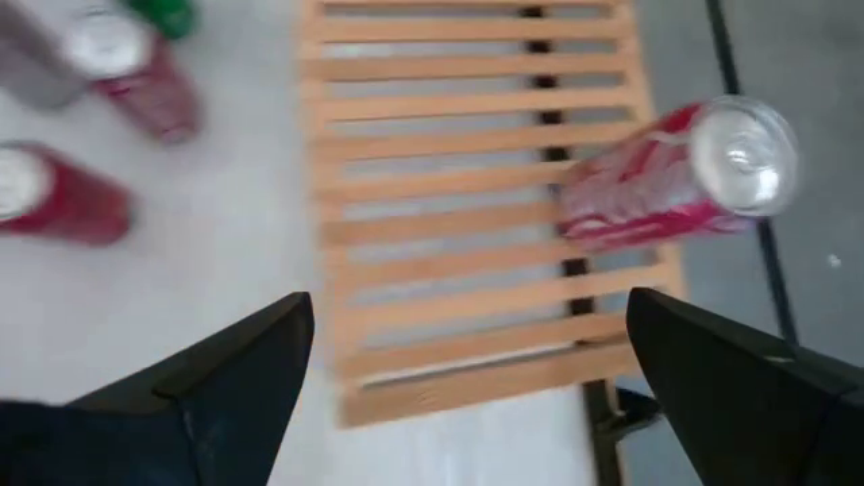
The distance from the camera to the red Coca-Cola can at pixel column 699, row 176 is 18.4 centimeters.
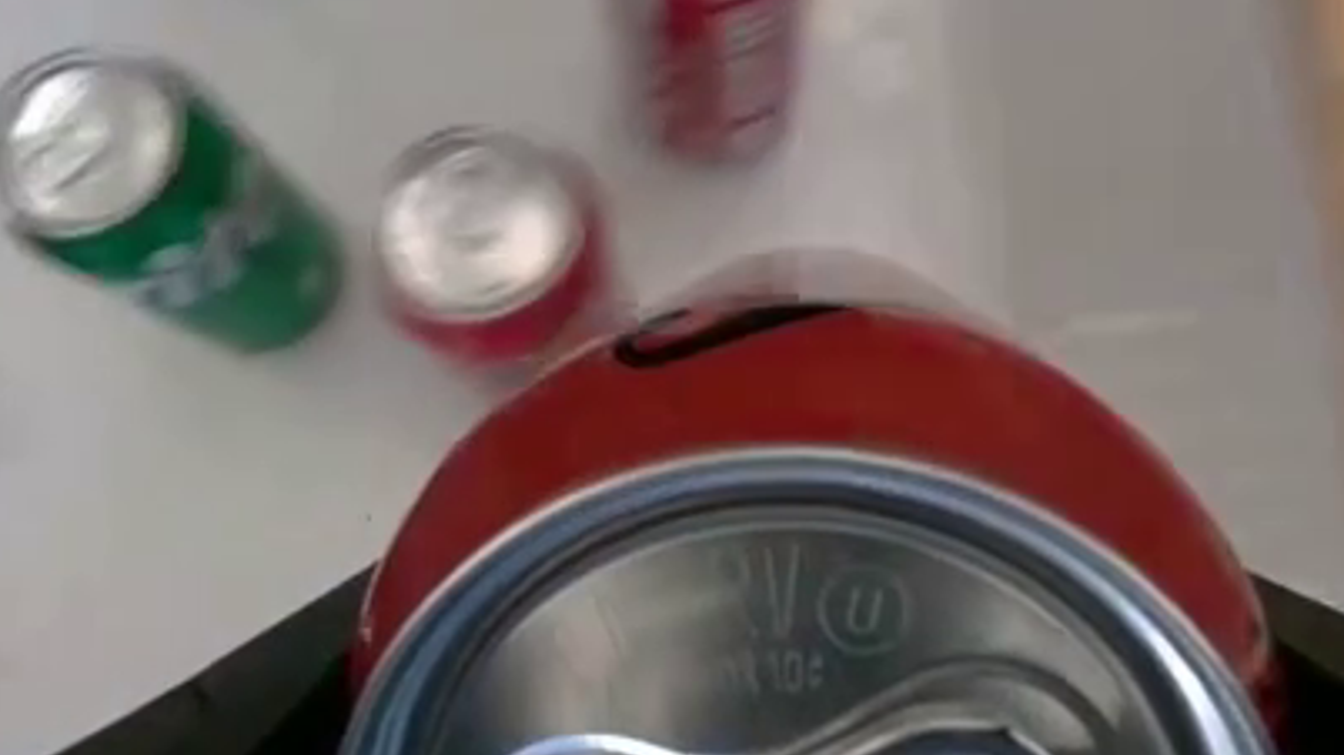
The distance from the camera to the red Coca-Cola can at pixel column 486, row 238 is 27.7 centimeters.
